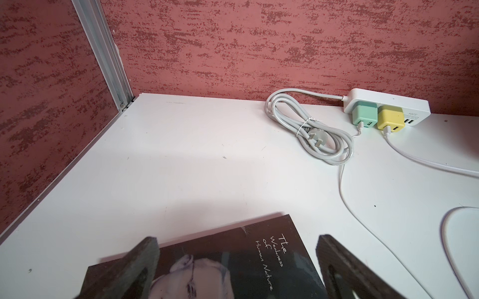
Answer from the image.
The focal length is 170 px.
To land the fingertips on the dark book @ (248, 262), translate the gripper 1.1 cm right, 8.2 cm down and 3.9 cm forward.
